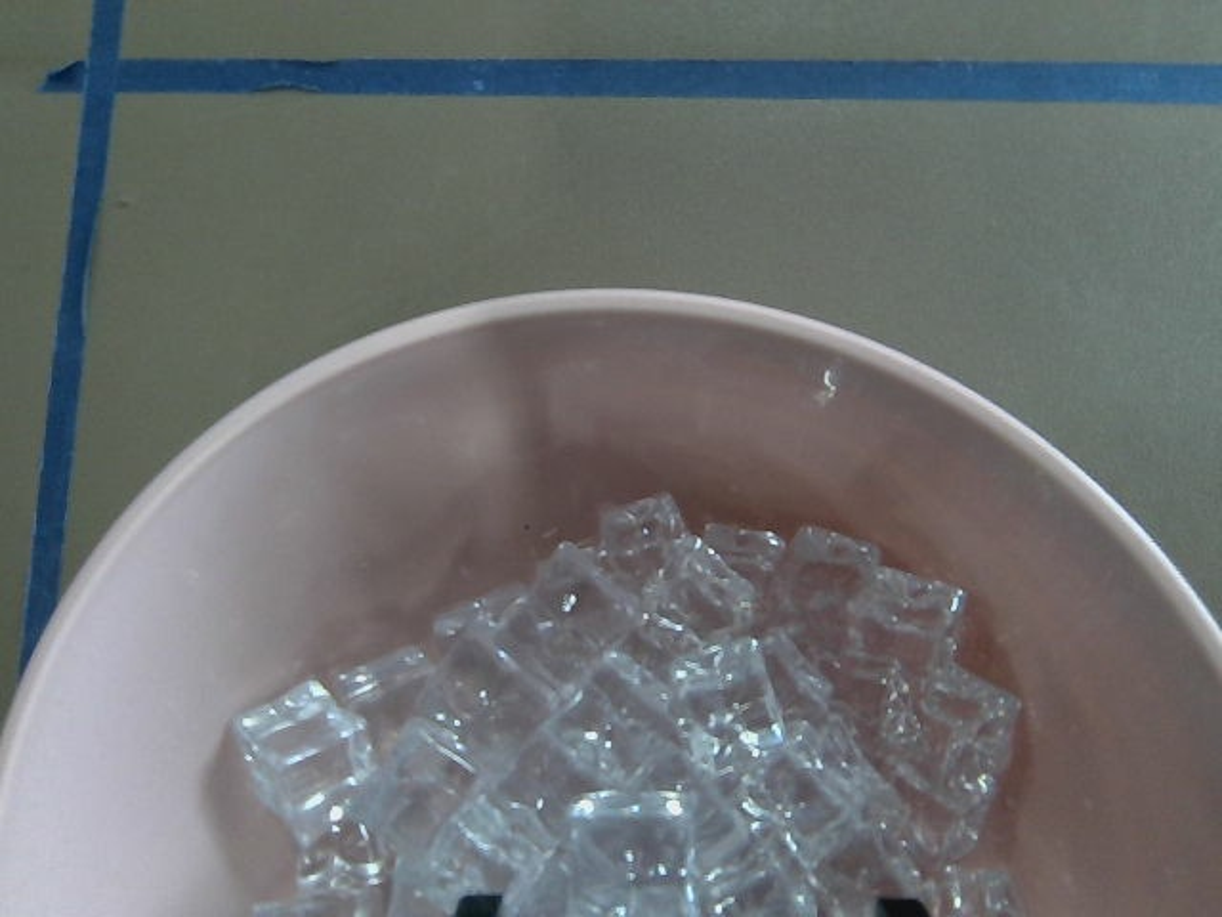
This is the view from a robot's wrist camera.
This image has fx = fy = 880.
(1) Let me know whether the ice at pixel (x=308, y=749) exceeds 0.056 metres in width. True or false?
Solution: False
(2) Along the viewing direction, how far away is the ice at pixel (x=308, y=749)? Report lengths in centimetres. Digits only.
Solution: 19.0
